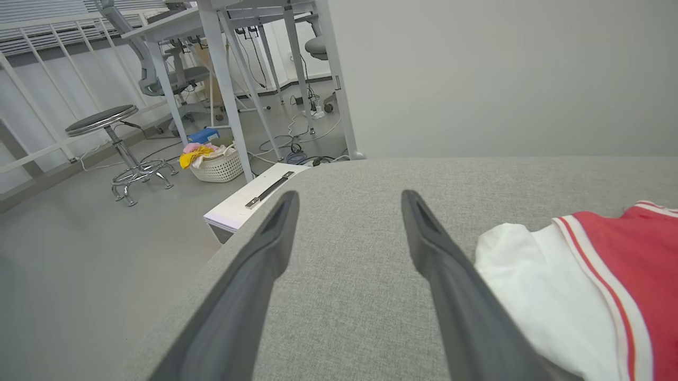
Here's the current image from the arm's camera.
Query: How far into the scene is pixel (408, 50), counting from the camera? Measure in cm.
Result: about 54.0 cm
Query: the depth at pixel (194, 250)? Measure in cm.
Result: about 94.5 cm
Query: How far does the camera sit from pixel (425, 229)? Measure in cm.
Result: about 8.2 cm
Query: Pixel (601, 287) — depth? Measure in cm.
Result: about 17.3 cm
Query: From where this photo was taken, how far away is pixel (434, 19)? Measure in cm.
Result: about 49.1 cm
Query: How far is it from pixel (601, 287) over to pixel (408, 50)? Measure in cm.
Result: about 51.1 cm
